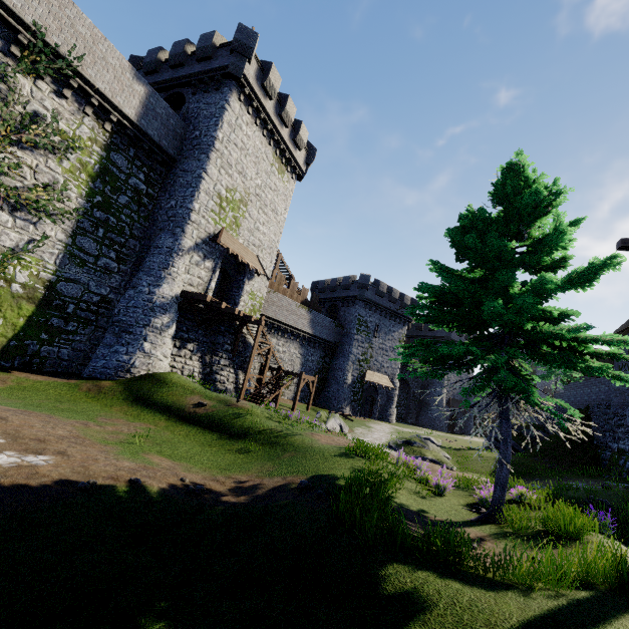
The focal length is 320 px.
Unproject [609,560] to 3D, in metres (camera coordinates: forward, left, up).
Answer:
(4.70, -4.33, -3.61)

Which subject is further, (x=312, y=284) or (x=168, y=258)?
(x=312, y=284)

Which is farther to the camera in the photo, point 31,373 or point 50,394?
point 31,373

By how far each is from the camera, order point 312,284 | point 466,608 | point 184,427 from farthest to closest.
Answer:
point 312,284, point 184,427, point 466,608

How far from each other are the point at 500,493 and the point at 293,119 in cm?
2711

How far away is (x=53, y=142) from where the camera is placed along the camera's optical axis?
14.6 metres

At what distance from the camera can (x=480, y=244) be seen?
28.1 feet

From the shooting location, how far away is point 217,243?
19733mm

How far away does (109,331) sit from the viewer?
1703 cm

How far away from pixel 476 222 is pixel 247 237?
17664 mm

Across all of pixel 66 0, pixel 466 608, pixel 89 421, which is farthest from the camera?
pixel 66 0

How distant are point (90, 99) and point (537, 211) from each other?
19.9 metres

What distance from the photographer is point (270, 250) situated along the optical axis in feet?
87.7

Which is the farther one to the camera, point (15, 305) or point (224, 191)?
point (224, 191)

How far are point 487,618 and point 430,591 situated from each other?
0.63 meters

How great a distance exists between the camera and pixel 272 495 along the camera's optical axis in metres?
7.37

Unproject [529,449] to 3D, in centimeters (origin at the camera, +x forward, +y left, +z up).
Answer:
(2748, -1839, -1161)

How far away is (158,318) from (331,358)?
2545 cm

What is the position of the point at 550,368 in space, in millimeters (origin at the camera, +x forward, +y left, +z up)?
(8490, -6239, -1434)

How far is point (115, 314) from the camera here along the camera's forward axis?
17.2 metres

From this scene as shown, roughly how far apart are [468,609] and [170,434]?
1101 centimetres

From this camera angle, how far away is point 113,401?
1426cm

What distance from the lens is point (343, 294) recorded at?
42.0m
